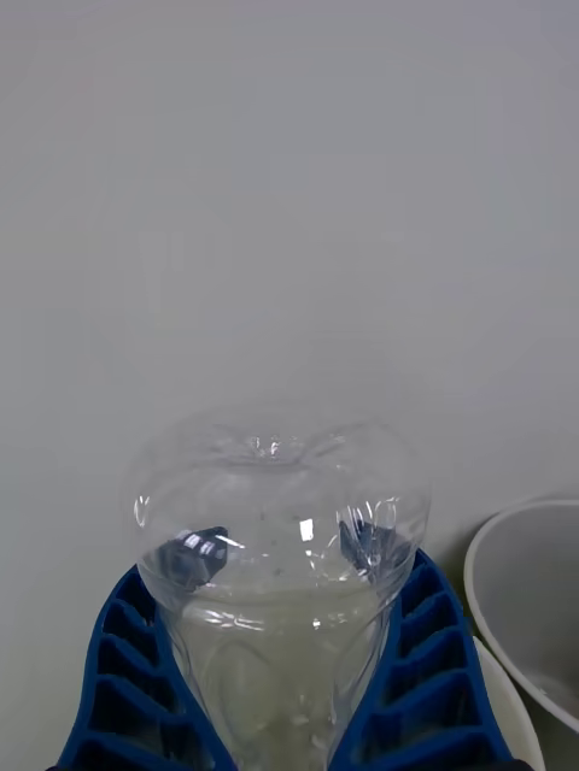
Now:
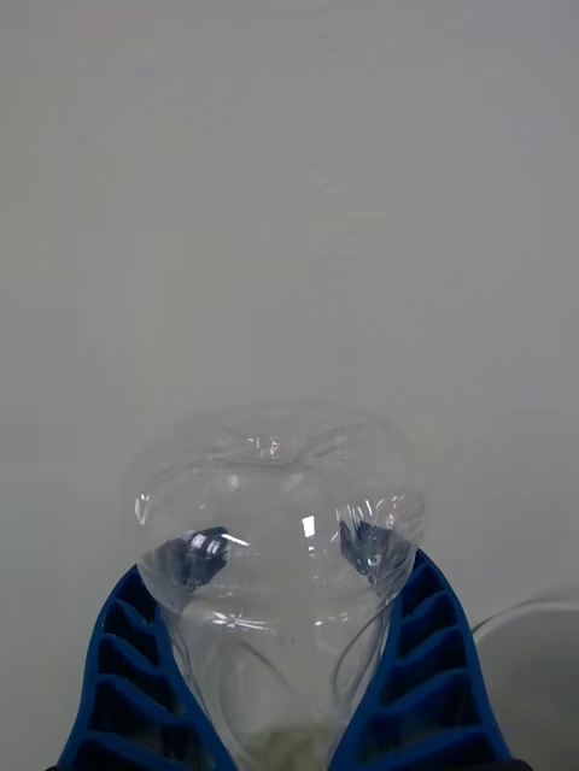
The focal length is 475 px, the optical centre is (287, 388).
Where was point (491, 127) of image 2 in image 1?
[521, 111]
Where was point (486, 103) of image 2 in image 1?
[518, 91]
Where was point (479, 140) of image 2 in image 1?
[510, 122]
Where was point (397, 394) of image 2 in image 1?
[436, 326]
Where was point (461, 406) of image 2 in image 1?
[485, 337]
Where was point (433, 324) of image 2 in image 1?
[466, 272]
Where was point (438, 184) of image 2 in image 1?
[475, 160]
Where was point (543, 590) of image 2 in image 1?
[547, 490]
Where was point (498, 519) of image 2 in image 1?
[512, 429]
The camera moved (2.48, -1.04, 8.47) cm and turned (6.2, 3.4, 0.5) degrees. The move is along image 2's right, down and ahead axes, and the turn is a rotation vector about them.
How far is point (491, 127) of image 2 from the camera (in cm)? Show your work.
Same point in image 1: (521, 111)
Lens distortion: small
Corrected for the turn = (521, 111) rotated by (-6.2, -3.4, -0.5) degrees = (474, 180)
Shift in y = 180 - 127 = 53 px
Pixels from centre = 180 - 388 = -208 px
Depth = (focal length * move down - pixels from centre * move ahead) / shift = (475 * (-1.04) - (-208) * 8.47) / 53 = (-494 - (-1761.76)) / 53 = 1267.76 / 53 = 23.9 cm
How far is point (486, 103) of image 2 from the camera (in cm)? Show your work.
Same point in image 1: (518, 91)
Lens distortion: small
Corrected for the turn = (518, 91) rotated by (-6.2, -3.4, -0.5) degrees = (470, 163)
Shift in y = 163 - 103 = 60 px
Pixels from centre = 163 - 388 = -225 px
Depth = (focal length * move down - pixels from centre * move ahead) / shift = (475 * (-1.04) - (-225) * 8.47) / 60 = (-494 - (-1905.75)) / 60 = 1411.75 / 60 = 23.5 cm
